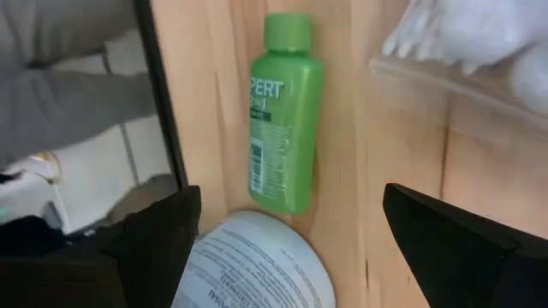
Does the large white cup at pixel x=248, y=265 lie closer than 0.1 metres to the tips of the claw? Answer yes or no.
yes
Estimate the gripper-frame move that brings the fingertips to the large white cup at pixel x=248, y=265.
left 0.024 metres; down 0.060 metres; forward 0.030 metres
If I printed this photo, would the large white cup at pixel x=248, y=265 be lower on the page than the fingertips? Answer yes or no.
yes
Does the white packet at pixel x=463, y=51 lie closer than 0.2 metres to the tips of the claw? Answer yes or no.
yes
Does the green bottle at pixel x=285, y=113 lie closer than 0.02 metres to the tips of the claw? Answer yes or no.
no
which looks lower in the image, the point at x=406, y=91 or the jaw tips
the jaw tips
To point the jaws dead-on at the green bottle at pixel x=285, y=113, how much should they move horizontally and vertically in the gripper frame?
left 0.005 metres; up 0.028 metres
